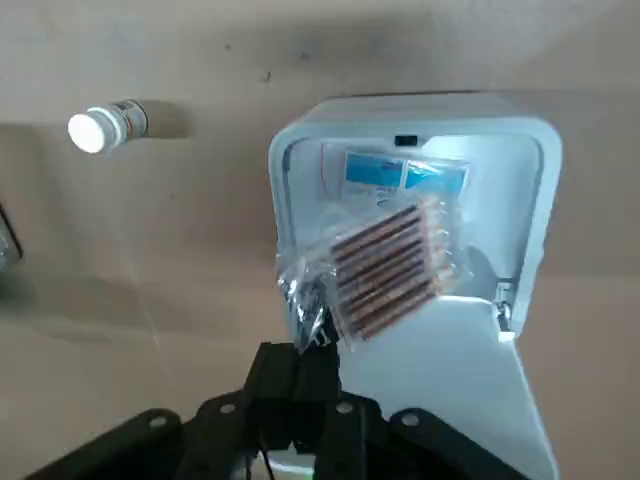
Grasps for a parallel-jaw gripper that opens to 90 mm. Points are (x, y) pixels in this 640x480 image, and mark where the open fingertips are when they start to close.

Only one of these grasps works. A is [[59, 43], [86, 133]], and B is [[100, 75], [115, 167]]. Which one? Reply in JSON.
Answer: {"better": "B", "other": "slips"}

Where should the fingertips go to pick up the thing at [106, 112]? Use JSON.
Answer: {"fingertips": [[94, 91], [128, 156]]}

